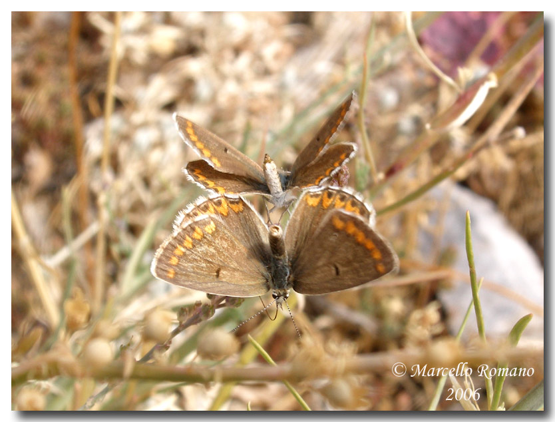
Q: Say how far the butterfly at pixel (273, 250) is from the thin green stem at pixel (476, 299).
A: 2.2 cm
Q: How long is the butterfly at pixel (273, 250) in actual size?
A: 2.3 cm
